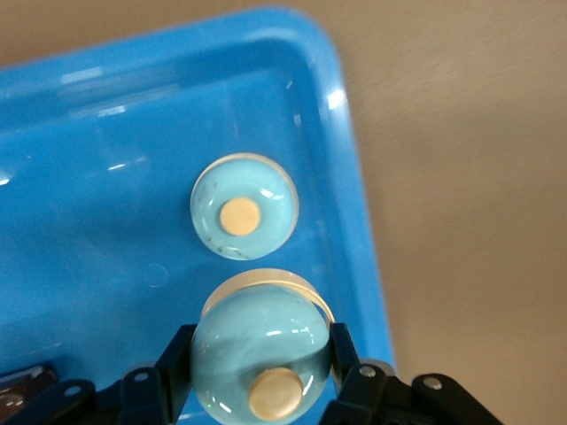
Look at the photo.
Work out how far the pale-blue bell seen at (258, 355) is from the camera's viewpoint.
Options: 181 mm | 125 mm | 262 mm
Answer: 125 mm
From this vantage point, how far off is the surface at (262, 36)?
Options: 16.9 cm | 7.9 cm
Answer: 16.9 cm
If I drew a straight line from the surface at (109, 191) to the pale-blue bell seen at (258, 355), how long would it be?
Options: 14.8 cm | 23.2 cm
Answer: 14.8 cm
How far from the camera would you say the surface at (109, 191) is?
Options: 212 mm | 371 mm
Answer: 212 mm
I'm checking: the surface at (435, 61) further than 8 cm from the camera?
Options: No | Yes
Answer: Yes
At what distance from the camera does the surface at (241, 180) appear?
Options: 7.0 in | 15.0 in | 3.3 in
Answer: 7.0 in
